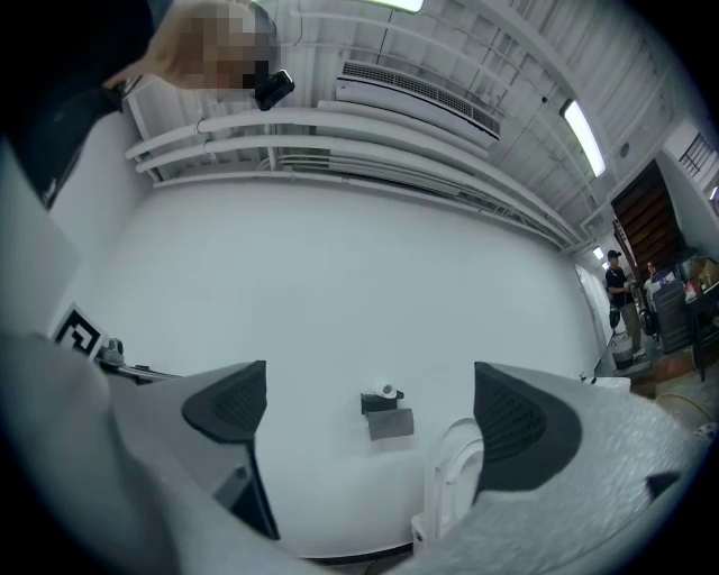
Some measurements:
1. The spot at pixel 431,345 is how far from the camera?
86.1 cm
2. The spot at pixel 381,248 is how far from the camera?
109.0 cm
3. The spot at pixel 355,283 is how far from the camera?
94.1 cm
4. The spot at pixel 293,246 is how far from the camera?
97.4 cm
